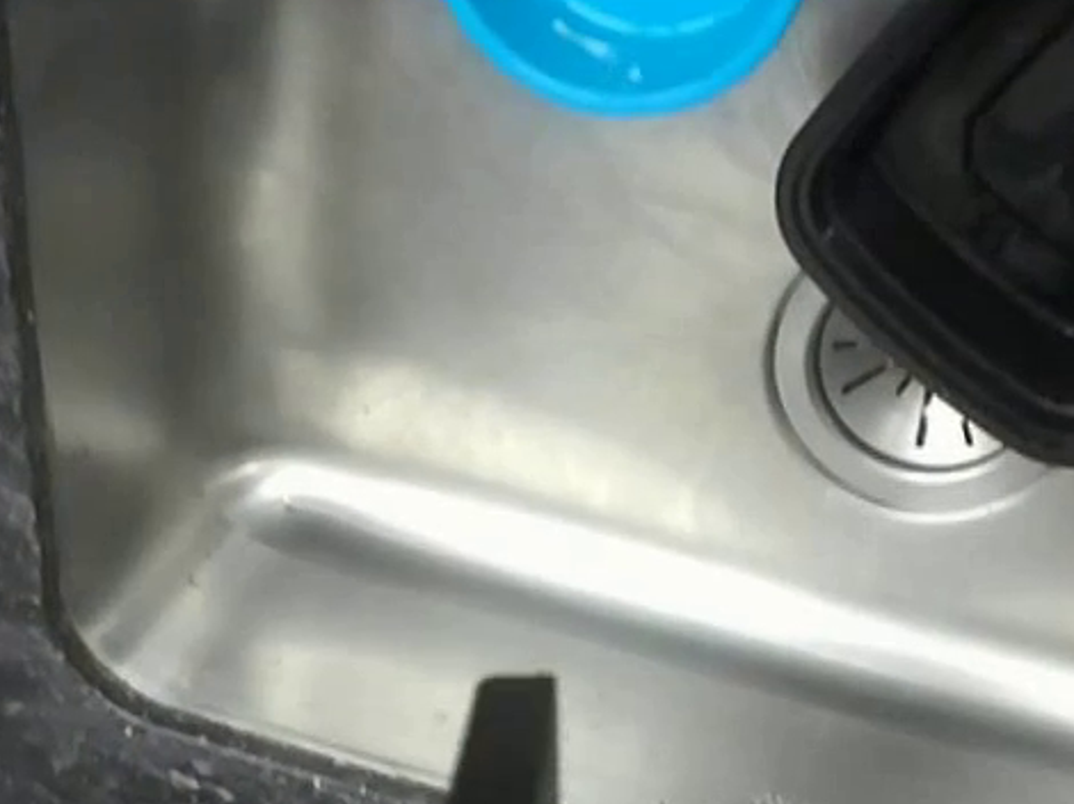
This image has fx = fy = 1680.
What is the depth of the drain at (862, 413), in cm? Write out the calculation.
True size ~ 10.0 cm
Endpoints: (772, 341), (981, 508)
Apparent size = sqrt((981 - 772)**2 + (508 - 341)**2) = 268 px
Distance = focal length * true size / apparent size = 1680 * 10.0 / 268 = 62.7 cm
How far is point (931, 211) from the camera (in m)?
0.552
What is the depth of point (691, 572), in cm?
66.7
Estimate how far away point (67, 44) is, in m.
0.491
